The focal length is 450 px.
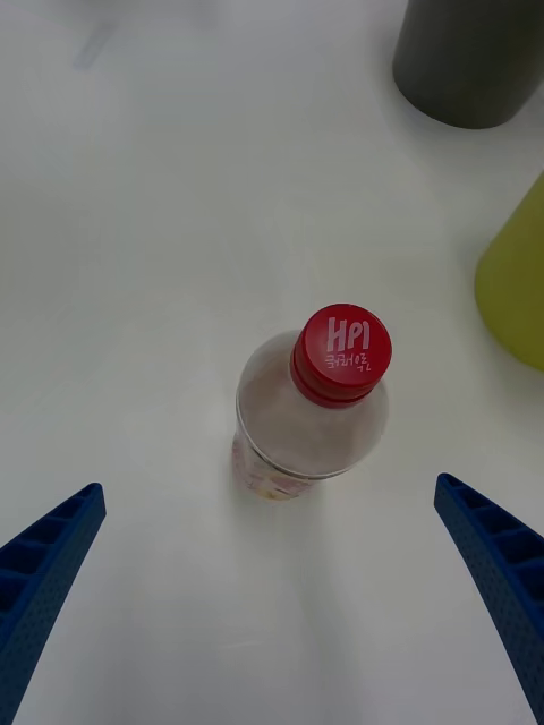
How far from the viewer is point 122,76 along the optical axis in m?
0.453

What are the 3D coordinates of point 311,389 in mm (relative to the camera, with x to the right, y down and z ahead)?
(14, 8, 147)

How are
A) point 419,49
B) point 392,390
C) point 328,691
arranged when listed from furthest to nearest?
point 419,49 > point 392,390 > point 328,691

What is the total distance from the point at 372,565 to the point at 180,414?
17.5cm

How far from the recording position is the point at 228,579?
11.73 inches

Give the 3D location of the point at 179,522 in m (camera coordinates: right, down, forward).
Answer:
(-0.061, 0.109, 0.307)

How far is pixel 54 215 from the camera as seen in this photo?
0.380 m

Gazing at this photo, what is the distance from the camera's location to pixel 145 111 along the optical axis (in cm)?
44.0

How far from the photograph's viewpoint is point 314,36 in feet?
1.673

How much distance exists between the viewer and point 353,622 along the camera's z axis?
0.295 metres

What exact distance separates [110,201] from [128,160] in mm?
51

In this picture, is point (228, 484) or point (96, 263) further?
point (96, 263)

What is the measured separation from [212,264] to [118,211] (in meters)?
0.098

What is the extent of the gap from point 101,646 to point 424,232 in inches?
16.56

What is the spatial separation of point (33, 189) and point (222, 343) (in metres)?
0.218

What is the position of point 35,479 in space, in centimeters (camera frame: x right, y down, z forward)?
(-15.8, 7.8, 30.2)

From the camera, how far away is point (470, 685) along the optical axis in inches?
11.31

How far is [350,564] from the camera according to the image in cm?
30.9

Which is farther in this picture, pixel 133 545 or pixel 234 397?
pixel 234 397

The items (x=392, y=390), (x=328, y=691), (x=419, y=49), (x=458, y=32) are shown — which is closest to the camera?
(x=328, y=691)

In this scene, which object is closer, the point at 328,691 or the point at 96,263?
the point at 328,691

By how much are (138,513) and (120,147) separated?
333 mm

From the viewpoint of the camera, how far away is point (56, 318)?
1.136 feet
